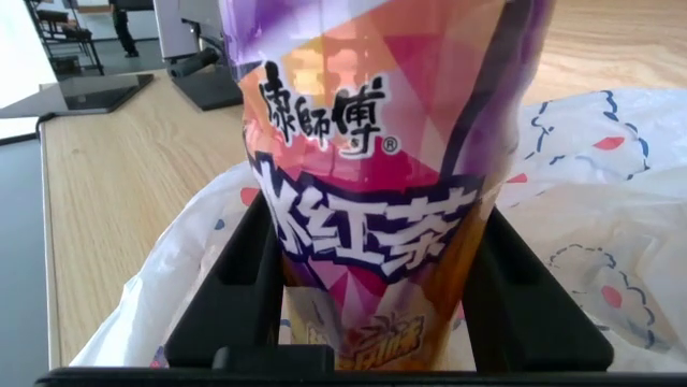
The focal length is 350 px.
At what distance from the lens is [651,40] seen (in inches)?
10.61

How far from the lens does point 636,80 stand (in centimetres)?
28.5

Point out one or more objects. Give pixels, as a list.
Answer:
- bag (601, 215)
- bottle (375, 194)

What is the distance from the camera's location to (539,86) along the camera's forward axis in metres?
0.344
